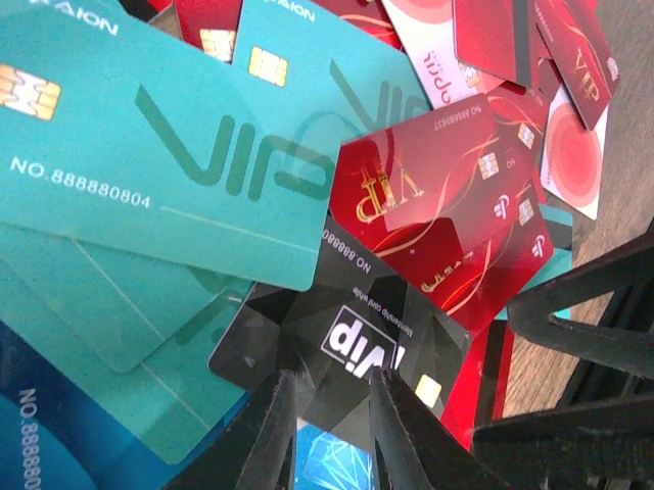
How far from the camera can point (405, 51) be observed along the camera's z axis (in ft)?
0.47

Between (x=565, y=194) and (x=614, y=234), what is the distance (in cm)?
5.6

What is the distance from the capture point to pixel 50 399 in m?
0.08

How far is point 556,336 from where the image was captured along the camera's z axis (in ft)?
0.49

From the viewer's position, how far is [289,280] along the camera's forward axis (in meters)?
0.11

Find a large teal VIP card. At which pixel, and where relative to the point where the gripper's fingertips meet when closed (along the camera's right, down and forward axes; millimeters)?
(174, 153), offset (-39, -58, 2)

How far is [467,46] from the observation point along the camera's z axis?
0.521ft

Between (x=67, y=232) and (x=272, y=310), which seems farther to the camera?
(x=272, y=310)

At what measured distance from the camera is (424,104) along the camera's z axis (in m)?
0.15

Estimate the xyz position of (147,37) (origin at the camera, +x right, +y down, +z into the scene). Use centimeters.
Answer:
(-4.4, -5.1, 9.5)

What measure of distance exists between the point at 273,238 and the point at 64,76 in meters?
0.06

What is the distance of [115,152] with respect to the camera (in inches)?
3.58

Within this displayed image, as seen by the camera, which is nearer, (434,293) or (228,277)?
(228,277)

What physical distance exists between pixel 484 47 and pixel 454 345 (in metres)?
0.12

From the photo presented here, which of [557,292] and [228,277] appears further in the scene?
[557,292]

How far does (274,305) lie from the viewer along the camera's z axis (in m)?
0.11

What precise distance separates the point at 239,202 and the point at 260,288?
0.078ft

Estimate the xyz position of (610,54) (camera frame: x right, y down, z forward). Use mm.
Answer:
(160, -111, 227)
